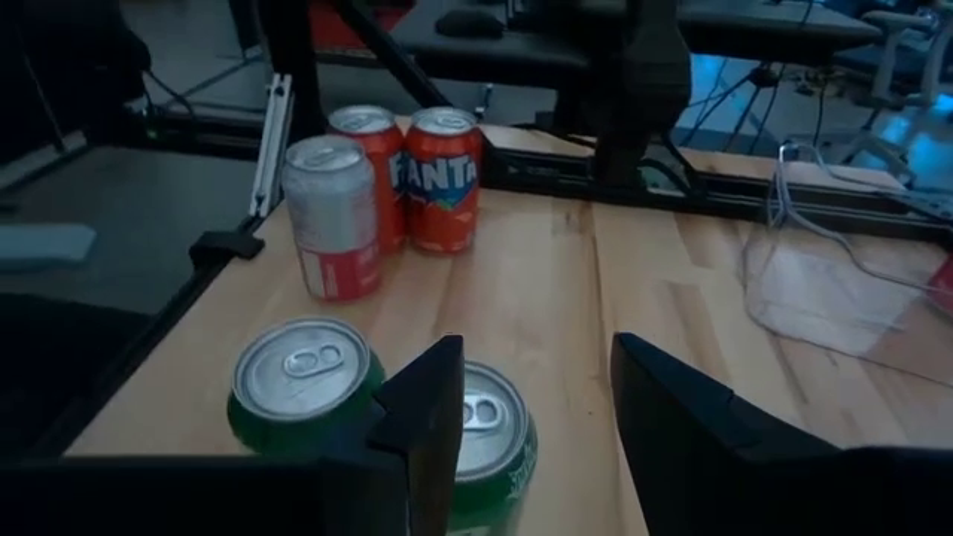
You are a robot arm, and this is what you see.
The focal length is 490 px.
If this were one lens of a stereo pair, which would show the smaller disparity between left and right images: the red soda can at (365, 124) or the green can at (308, 371)? -> The red soda can
Suppose a laser rangefinder on the camera measures both. Which reflection returns later, the red soda can at (365, 124) or the green can at (308, 371)? -> The red soda can
Pushing it away from the image centre, which direction does the green can at (308, 371) go: right or left? -> Left
If the gripper and the green can at (308, 371) were listed in the camera's left-to-right order, would the green can at (308, 371) come first? -> Yes
